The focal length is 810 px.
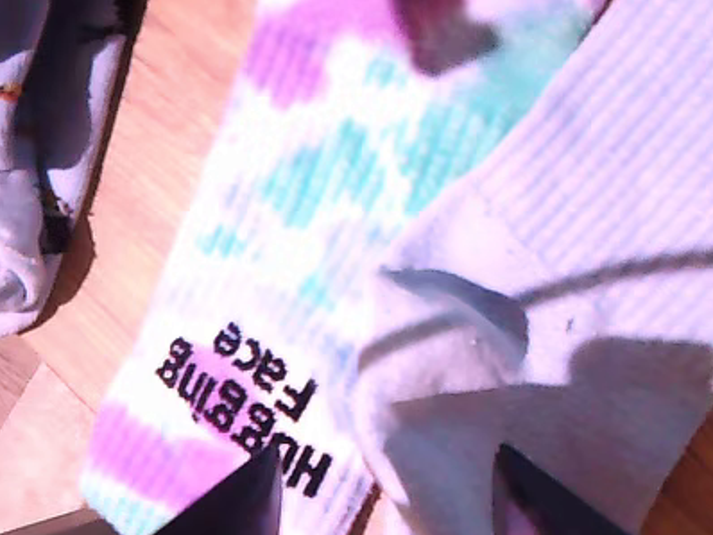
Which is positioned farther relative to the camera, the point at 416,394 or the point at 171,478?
the point at 171,478

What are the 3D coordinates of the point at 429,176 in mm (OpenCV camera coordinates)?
(16, -21, 184)

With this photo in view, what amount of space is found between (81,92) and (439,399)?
128 mm

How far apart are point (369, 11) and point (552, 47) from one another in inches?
1.61

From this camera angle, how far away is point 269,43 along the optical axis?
202mm

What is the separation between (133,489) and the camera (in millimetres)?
223

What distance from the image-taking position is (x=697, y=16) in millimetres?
167

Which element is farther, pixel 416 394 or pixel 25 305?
pixel 25 305

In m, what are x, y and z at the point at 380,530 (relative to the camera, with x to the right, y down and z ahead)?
(0.006, 0.065, 0.198)

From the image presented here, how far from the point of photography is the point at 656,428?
6.60 inches

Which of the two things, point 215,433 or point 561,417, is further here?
point 215,433

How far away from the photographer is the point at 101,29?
0.22 meters

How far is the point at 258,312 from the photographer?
8.10 inches

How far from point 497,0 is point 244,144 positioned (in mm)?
72

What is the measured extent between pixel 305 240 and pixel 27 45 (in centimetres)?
8.3

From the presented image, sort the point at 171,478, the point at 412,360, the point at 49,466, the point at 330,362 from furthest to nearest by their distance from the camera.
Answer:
the point at 49,466
the point at 171,478
the point at 330,362
the point at 412,360

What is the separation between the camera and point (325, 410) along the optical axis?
0.20 metres

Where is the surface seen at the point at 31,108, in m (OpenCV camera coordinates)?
(-0.086, -0.042, 0.219)

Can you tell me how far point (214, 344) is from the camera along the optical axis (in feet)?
0.69

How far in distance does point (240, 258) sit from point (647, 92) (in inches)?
4.09

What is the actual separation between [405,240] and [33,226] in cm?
10.2

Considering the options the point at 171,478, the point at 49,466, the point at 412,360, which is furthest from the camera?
the point at 49,466

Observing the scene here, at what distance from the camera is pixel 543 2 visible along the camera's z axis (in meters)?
0.17
